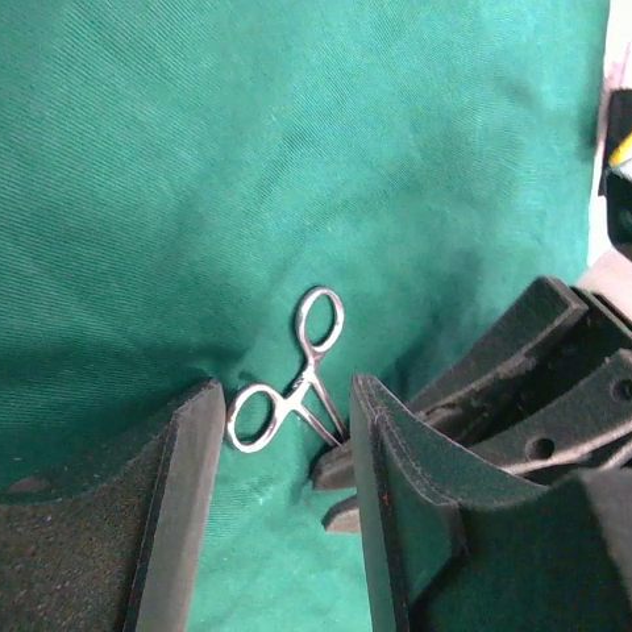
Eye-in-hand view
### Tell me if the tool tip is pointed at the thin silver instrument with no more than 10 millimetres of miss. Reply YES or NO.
NO

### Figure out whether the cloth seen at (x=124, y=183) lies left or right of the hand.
Left

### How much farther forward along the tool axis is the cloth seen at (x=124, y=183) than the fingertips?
10 millimetres

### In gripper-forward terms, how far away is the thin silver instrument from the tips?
18 millimetres

